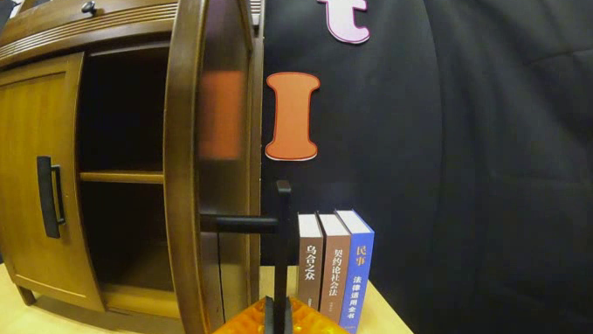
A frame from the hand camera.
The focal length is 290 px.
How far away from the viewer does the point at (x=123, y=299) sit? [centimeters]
44.1

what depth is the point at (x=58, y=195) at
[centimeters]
33.5

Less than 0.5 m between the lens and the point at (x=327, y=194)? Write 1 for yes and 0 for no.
0

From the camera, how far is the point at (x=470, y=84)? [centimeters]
81.2

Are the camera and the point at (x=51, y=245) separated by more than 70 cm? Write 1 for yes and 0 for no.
0

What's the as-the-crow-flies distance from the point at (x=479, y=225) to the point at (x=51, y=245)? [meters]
1.143

